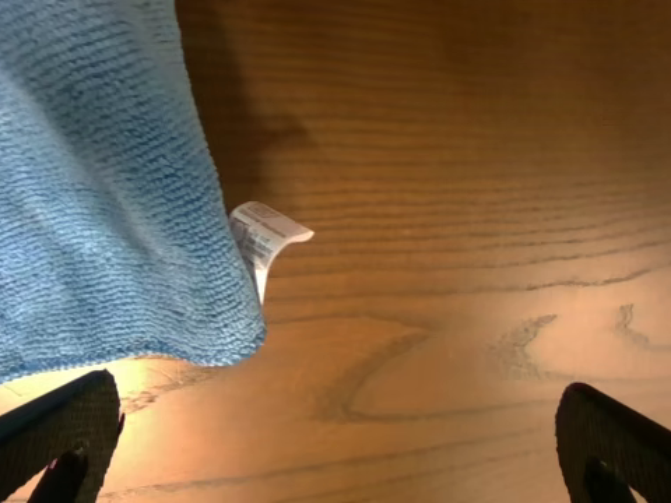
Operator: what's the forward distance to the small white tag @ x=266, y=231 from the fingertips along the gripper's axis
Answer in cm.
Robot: 5.6 centimetres more.
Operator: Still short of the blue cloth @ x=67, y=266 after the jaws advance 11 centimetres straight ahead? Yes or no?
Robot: no
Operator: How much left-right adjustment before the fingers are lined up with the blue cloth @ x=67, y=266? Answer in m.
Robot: Roughly 0.084 metres left.
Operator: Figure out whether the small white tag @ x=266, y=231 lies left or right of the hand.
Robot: Left.
